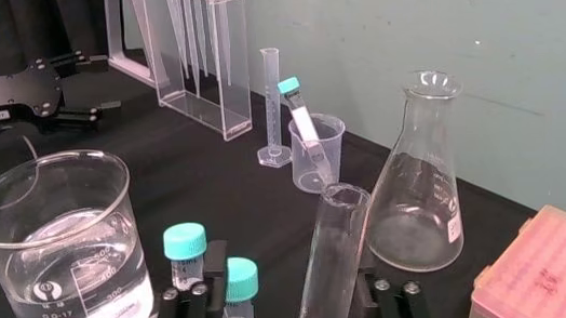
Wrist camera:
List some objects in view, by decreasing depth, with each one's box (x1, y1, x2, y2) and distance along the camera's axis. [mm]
clear graduated cylinder: [257, 48, 292, 168]; 492 mm
clear plastic cup: [288, 114, 346, 194]; 434 mm
glass beaker: [366, 71, 463, 271]; 338 mm

